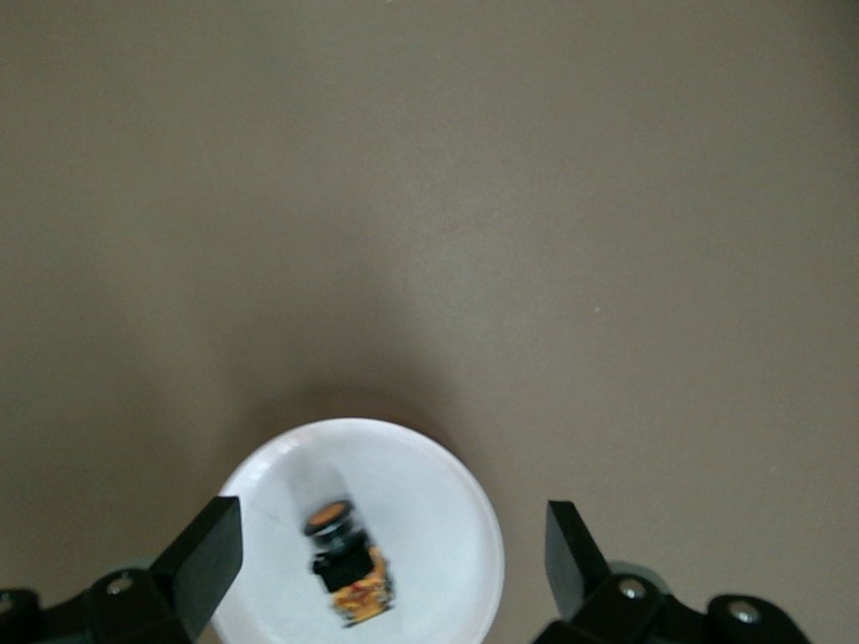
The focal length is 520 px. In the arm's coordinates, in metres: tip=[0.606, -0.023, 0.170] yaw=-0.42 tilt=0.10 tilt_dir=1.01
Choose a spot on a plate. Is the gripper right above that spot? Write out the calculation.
Plate: at (450, 538)
Spot straight below the gripper: (410, 412)
Offset right in the picture ~ 0.025 m
Offset up in the picture ~ -0.081 m
Picture right, in the arm's axes = (cos(yaw), sin(yaw)) = (cos(-0.42), sin(-0.42)) = (0.913, -0.408)
Picture up, in the arm's axes = (-sin(yaw), cos(yaw)) = (0.408, 0.913)
Move = offset right * picture right + offset up * picture up = 0.025 * (0.913, -0.408) + (-0.081) * (0.408, 0.913) = (-0.010, -0.084) m
Goal = tip + move = (0.606, -0.023) + (-0.010, -0.084) = (0.596, -0.107) m
Distance to move = sqrt((-0.010)**2 + (-0.084)**2) = 0.085 m
Lined up (within 0.02 m)? 0.085 >= 0.02, so no
